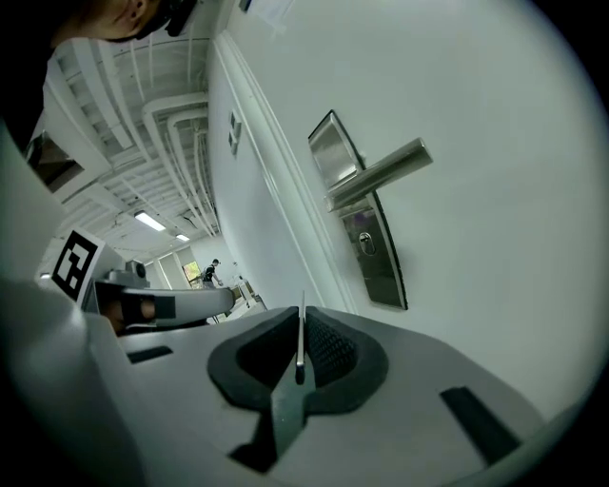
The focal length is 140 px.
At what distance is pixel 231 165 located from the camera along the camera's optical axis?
689 millimetres

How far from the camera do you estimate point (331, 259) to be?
302 mm

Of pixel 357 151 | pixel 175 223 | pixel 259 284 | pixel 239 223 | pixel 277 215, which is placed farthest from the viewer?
pixel 175 223

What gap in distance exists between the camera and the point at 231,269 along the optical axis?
4.355m

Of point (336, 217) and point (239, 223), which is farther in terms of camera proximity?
point (239, 223)

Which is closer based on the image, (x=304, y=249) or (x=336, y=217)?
(x=336, y=217)

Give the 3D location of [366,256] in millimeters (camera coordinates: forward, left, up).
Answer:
(213, -97, -27)

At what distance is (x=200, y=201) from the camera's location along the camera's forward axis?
229.2cm

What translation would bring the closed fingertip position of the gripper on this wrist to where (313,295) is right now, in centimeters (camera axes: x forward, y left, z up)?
(32.9, -3.4, -12.5)

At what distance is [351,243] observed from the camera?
231mm

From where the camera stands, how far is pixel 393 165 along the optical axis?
91 mm

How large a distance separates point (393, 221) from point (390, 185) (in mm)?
46

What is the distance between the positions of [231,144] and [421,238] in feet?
2.425

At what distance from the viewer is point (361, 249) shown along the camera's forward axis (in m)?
0.218

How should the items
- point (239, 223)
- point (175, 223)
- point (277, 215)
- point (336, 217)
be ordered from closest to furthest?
point (336, 217) → point (277, 215) → point (239, 223) → point (175, 223)

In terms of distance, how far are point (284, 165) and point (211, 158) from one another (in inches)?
57.93

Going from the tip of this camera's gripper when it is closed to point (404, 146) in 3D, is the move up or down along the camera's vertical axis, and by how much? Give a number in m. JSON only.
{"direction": "up", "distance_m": 0.119}

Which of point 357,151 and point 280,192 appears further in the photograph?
point 280,192

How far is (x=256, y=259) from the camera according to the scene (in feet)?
3.360

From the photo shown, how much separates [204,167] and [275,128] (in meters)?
2.029

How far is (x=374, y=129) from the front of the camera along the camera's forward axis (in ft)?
0.450

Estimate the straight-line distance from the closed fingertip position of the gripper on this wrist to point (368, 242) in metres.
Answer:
0.145

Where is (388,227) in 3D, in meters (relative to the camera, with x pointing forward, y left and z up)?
(0.175, -0.111, 0.015)

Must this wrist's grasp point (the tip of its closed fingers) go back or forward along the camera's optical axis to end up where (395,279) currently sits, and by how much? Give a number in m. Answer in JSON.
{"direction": "forward", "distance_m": 0.079}

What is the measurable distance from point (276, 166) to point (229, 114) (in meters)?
0.486

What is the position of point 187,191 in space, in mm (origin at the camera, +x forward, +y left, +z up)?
(1833, 1836, 745)

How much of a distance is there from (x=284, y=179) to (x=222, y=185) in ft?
3.820
